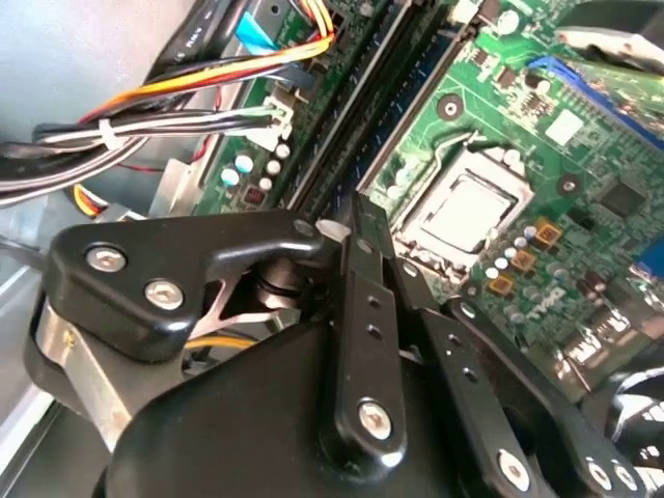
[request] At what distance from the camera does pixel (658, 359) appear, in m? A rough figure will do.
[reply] 0.19 m
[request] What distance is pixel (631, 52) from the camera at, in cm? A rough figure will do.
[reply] 12 cm
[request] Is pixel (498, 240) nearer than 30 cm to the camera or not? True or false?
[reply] True
